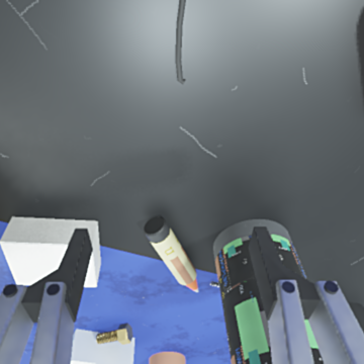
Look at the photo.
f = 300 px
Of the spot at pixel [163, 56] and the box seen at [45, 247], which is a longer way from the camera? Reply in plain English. The box seen at [45, 247] is more distant.
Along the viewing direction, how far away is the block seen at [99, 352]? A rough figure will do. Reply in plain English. Depth: 344 millimetres.
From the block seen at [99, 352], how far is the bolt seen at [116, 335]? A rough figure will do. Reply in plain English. About 30 millimetres apart.
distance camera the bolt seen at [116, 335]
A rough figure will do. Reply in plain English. The depth is 340 millimetres.
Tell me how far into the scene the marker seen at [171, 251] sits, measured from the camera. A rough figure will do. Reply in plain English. Roughly 236 millimetres.
